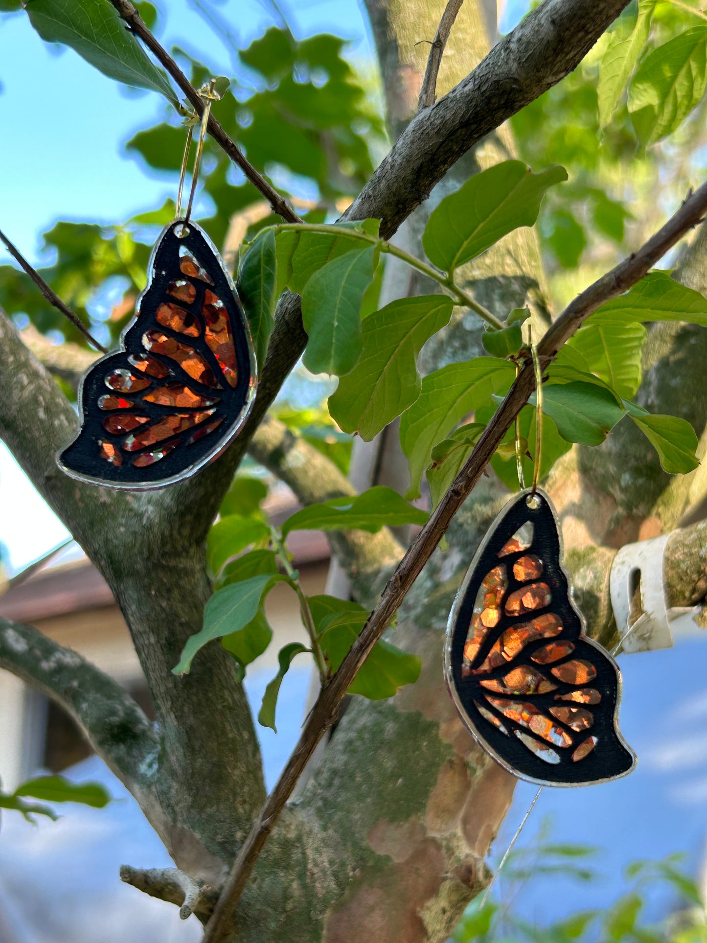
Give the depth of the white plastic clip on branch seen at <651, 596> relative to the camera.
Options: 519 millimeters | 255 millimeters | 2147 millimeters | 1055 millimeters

255 millimeters

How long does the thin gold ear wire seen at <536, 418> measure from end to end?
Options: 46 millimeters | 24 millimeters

24 millimeters

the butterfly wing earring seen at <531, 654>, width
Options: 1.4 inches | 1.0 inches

1.0 inches

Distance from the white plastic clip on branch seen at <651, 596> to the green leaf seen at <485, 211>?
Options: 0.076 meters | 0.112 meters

0.112 meters

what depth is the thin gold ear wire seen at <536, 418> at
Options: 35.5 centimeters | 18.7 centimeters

18.7 centimeters

